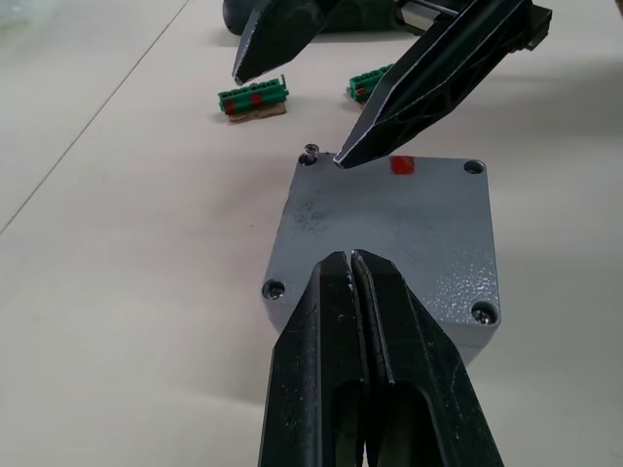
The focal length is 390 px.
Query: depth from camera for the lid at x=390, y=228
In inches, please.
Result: 5.5 in
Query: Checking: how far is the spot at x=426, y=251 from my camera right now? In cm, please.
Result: 13.4 cm
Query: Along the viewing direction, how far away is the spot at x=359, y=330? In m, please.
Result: 0.065 m
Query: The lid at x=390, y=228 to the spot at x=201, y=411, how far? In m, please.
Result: 0.114 m
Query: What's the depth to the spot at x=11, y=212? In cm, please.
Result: 24.7 cm
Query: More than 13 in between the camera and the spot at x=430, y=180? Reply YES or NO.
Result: NO
